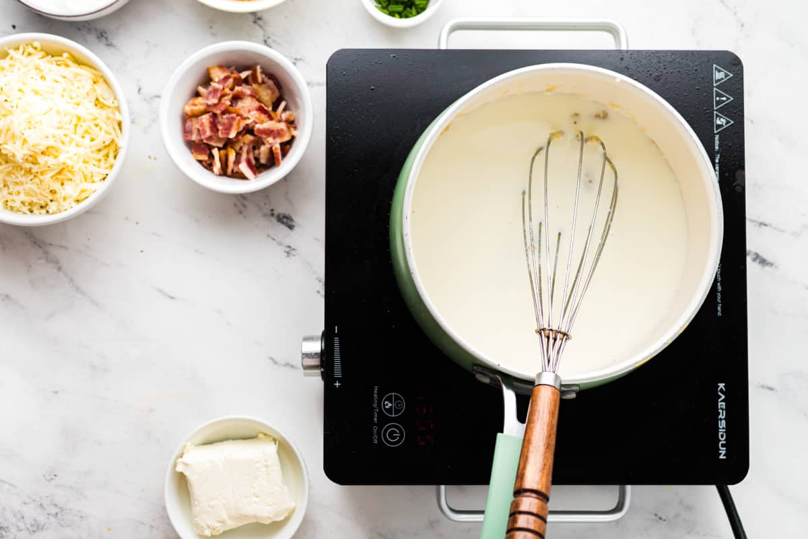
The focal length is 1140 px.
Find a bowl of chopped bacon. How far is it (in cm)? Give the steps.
Location: (236, 117)
Edges: (163, 141), (307, 91)
Span in pixels = sqrt((307 - 163)**2 + (141 - 91)**2) = 152 px
Physical span ~ 10.8 cm
Depth = focal length * physical span / span in pixels = 1140 * 10.8 / 152 = 81.0 cm
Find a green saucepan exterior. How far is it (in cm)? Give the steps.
Location: (656, 129)
Edges: (392, 260), (707, 158)
Span in pixels = sqrt((707 - 392)**2 + (260 - 158)**2) = 331 px
Physical span ~ 20.3 cm
Depth = focal length * physical span / span in pixels = 1140 * 20.3 / 331 = 69.9 cm
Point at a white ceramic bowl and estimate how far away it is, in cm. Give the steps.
Location: (198, 77)
Edges: (163, 137), (306, 83)
Span in pixels = sqrt((306 - 163)**2 + (137 - 83)**2) = 153 px
Physical span ~ 10.8 cm
Depth = focal length * physical span / span in pixels = 1140 * 10.8 / 153 = 80.5 cm
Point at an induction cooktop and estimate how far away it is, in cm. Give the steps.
Location: (449, 401)
Edges: (326, 169), (747, 457)
Span in pixels = sqrt((747 - 326)**2 + (457 - 169)**2) = 510 px
Physical span ~ 33.9 cm
Depth = focal length * physical span / span in pixels = 1140 * 33.9 / 510 = 75.8 cm
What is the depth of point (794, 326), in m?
0.848
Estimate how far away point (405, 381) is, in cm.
76.1
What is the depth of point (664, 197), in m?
0.737
